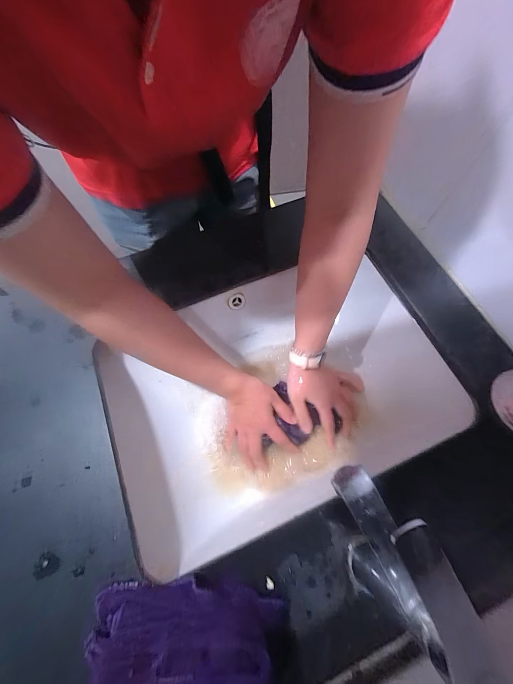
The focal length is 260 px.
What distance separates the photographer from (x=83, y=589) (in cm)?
26.7

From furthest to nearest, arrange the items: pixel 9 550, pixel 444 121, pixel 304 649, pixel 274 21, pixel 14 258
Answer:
1. pixel 444 121
2. pixel 9 550
3. pixel 304 649
4. pixel 14 258
5. pixel 274 21

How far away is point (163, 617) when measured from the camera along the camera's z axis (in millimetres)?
241

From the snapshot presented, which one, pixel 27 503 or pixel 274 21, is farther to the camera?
pixel 27 503

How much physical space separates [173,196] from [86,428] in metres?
0.400

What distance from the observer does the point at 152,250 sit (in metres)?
0.522

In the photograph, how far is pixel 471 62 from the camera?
0.983 ft

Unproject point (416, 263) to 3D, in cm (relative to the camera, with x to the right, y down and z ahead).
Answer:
(24.6, -12.1, 40.6)

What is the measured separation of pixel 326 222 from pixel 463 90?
9.12 inches

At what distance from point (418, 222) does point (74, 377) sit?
1.792 feet

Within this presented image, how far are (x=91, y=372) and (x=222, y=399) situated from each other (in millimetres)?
200

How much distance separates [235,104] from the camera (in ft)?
0.790

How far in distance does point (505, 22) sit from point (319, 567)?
58.5 centimetres

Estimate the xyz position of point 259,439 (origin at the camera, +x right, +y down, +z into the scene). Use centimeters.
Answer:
(0.5, 15.3, 41.5)

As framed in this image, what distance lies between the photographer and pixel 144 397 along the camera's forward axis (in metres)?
0.417

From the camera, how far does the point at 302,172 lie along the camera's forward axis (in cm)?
60.6

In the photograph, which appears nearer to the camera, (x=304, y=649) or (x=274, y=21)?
(x=274, y=21)

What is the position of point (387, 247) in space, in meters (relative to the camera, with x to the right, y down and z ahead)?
(0.204, -0.148, 0.412)

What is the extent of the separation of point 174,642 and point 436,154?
0.621 meters

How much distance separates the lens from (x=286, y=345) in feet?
1.579

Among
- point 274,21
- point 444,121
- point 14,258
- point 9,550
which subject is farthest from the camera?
point 444,121

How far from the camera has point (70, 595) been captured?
0.265m

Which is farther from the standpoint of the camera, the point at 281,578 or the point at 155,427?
the point at 155,427
